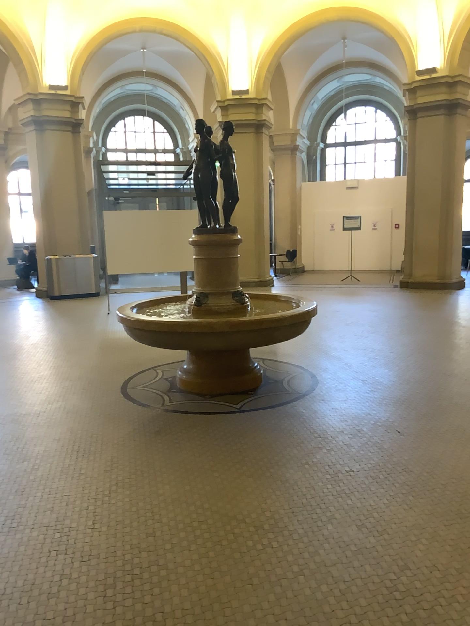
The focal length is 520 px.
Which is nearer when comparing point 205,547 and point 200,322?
point 205,547

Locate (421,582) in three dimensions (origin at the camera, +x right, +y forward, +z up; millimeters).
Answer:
(807, 2240, -1191)

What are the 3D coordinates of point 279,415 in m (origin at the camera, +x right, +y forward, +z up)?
(0.37, 4.25, -0.90)

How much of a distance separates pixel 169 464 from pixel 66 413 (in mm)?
1374

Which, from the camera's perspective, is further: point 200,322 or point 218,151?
point 218,151

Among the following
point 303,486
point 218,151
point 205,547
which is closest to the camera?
point 205,547

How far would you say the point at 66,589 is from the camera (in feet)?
7.40

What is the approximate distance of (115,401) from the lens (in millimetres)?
4668

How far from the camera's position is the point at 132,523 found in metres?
2.74

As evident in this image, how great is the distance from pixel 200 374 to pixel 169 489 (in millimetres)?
1868

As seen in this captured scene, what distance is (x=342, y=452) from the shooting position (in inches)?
139

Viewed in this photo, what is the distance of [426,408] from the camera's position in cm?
427

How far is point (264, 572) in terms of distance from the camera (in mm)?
2324

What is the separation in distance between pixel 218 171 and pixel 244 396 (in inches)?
83.1

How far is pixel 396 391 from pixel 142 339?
7.64ft

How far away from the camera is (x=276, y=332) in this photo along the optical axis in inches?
177

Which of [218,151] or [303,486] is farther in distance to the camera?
[218,151]

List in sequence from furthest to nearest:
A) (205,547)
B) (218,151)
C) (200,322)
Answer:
(218,151), (200,322), (205,547)

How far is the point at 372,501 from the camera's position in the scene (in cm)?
289

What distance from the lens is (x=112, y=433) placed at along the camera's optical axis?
3943 mm

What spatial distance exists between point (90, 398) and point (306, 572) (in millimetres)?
2929

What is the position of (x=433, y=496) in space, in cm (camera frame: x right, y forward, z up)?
(112, 293, -107)

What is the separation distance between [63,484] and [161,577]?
112 centimetres
